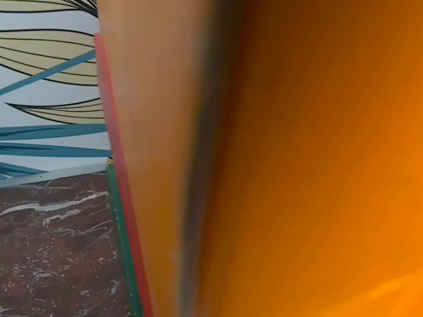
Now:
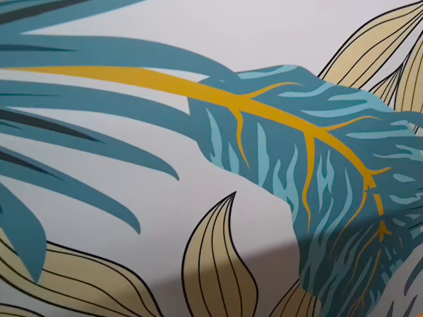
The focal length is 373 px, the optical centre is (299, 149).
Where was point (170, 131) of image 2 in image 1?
out of view
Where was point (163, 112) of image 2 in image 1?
out of view
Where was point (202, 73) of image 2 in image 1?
out of view
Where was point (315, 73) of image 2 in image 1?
out of view
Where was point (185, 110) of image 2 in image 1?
out of view
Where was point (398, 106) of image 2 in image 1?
out of view
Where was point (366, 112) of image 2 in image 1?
out of view
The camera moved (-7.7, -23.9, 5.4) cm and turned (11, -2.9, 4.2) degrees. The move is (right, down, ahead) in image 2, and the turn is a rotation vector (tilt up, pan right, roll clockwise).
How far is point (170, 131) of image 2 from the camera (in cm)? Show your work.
Same point in image 1: out of view, so can't triangulate
Depth ≈ 32.1 cm
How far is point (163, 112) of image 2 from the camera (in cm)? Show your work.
Same point in image 1: out of view, so can't triangulate
Depth ≈ 31.2 cm
